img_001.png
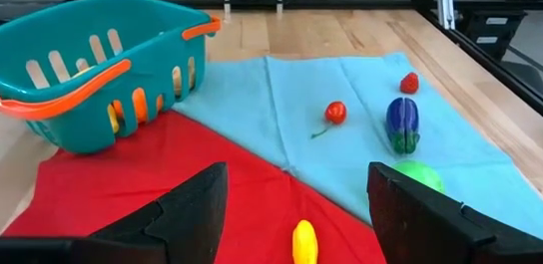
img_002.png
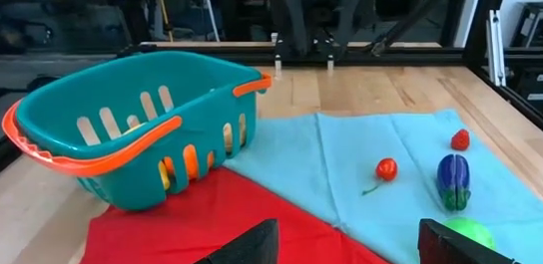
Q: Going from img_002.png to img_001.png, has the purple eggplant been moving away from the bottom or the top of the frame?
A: the bottom
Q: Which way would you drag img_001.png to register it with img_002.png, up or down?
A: down
